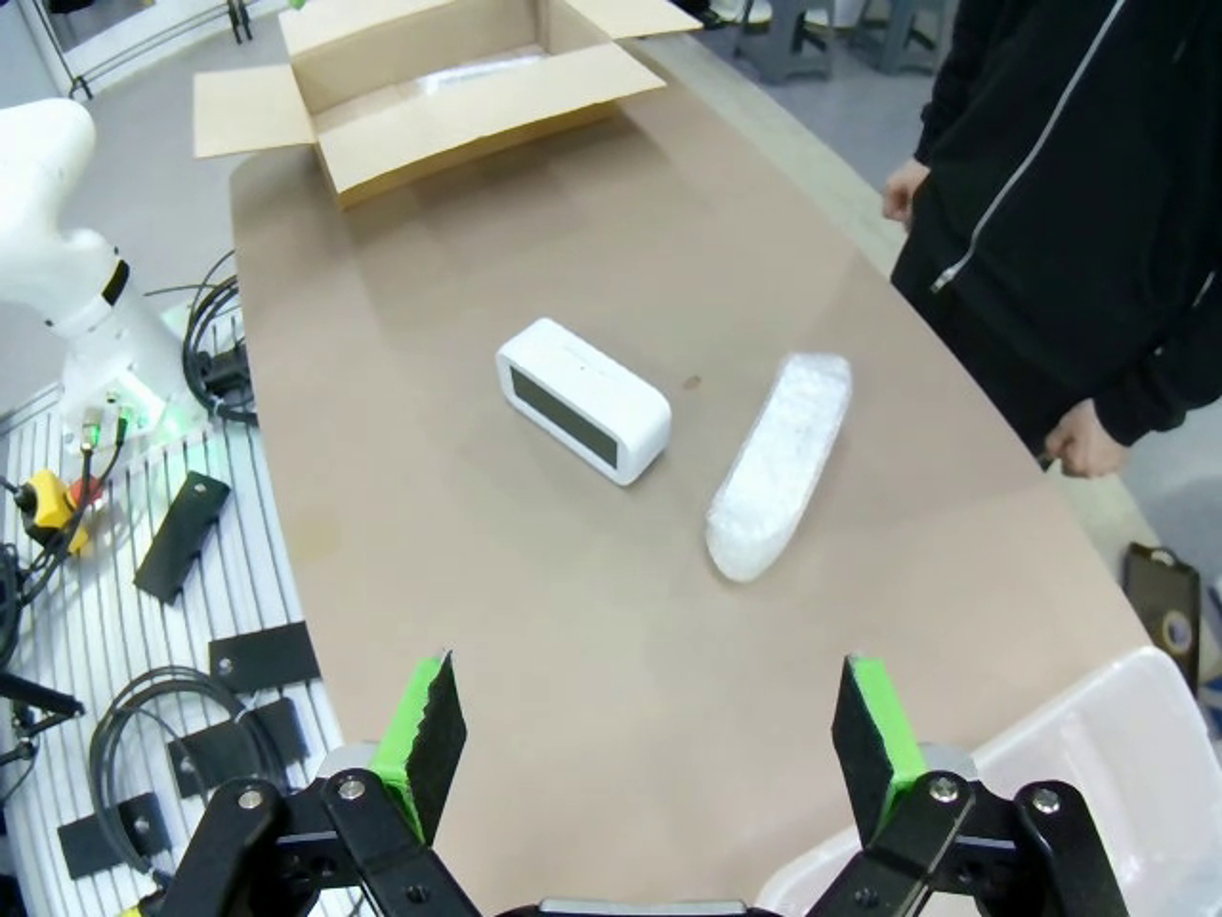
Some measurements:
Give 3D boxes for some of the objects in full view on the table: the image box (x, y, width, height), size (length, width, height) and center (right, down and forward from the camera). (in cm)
bubble wrapped package: [706, 353, 146, 230], [17.0, 5.5, 7.8], [11.9, 1.0, 48.4] cm
white digital clock: [496, 319, 176, 166], [13.6, 5.6, 7.0], [-1.9, -3.6, 51.8] cm

